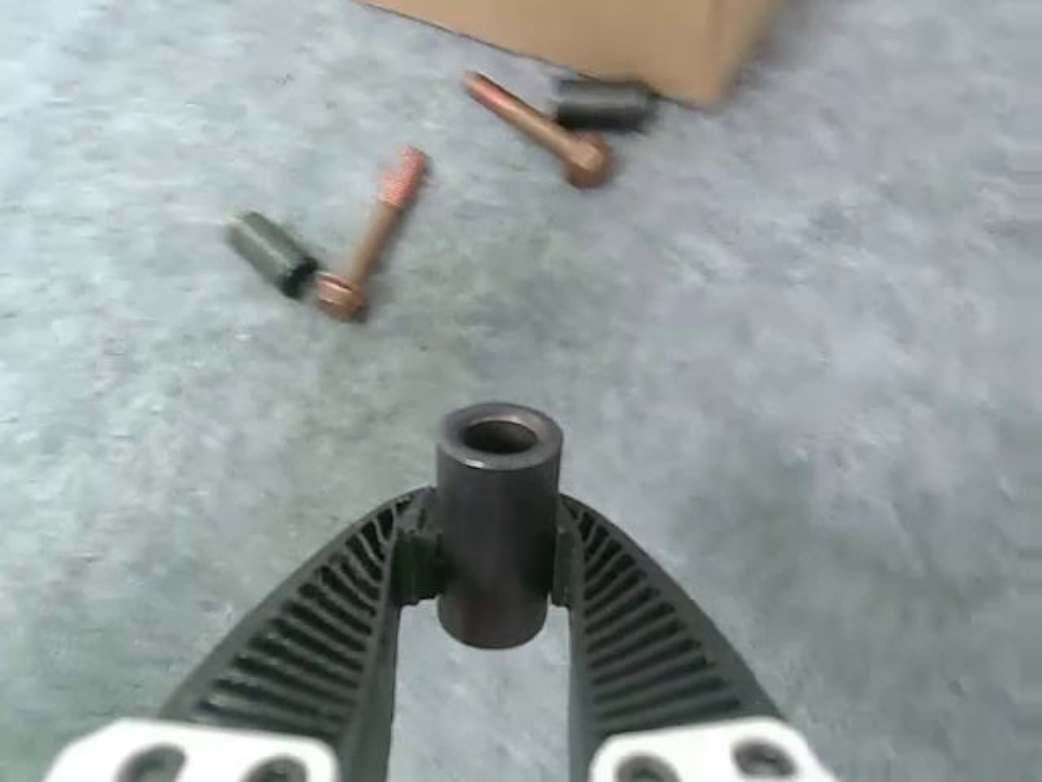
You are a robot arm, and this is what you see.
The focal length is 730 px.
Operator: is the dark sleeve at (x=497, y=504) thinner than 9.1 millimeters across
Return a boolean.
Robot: False
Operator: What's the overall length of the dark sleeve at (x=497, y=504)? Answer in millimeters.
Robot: The length of the dark sleeve at (x=497, y=504) is about 41 millimeters.
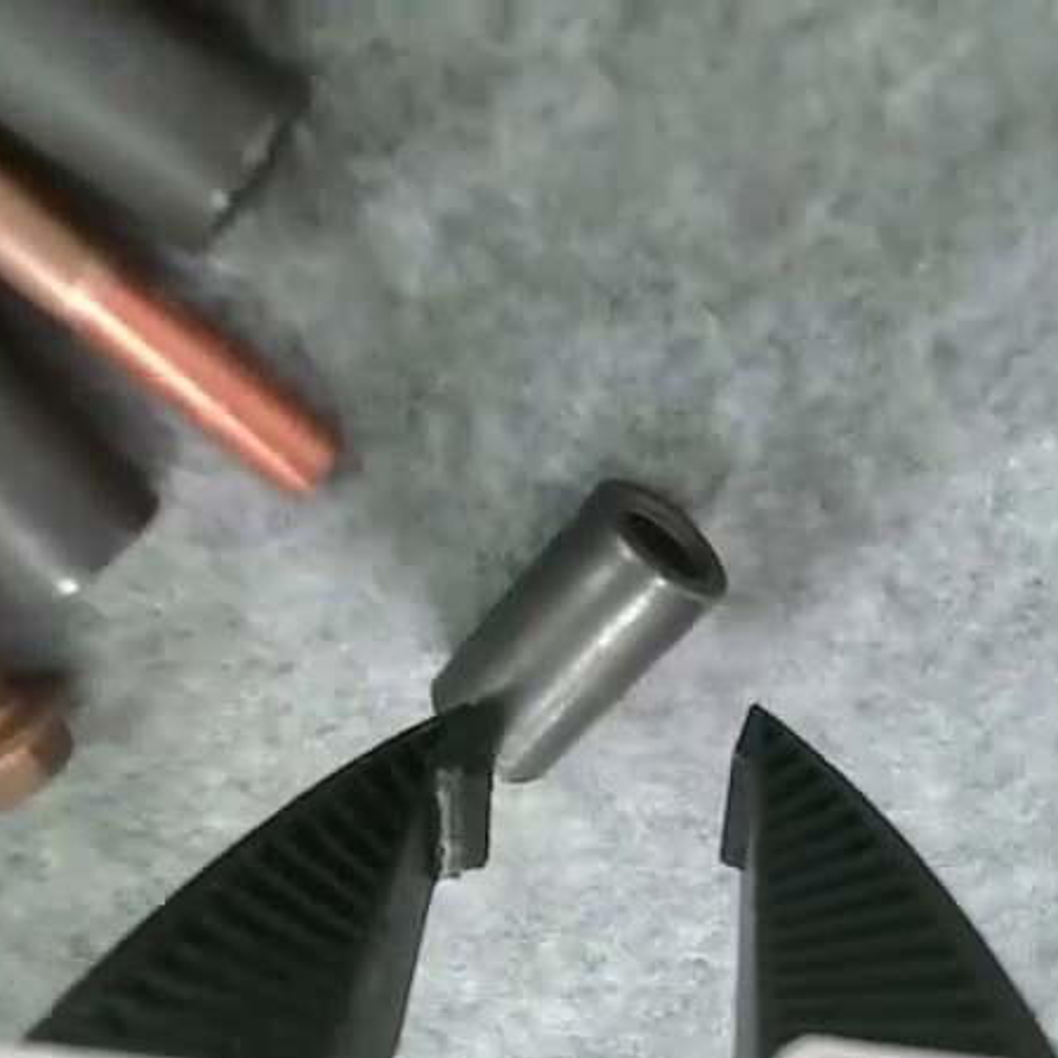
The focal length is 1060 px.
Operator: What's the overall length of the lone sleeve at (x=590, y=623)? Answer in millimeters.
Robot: The length of the lone sleeve at (x=590, y=623) is about 30 millimeters.
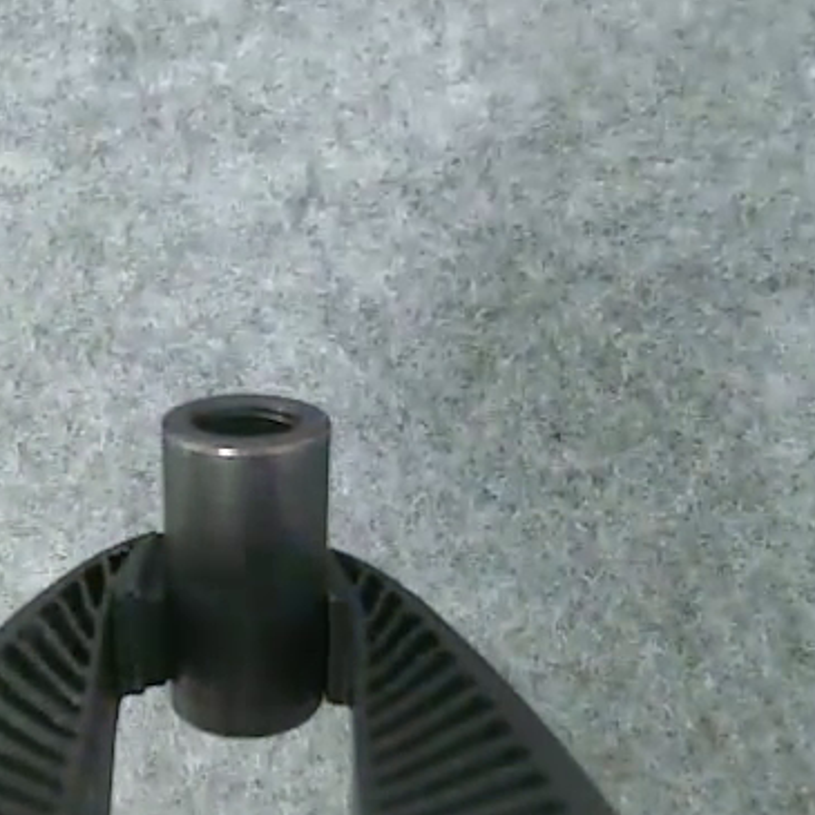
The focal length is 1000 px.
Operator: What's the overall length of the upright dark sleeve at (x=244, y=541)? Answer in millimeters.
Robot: The length of the upright dark sleeve at (x=244, y=541) is about 43 millimeters.
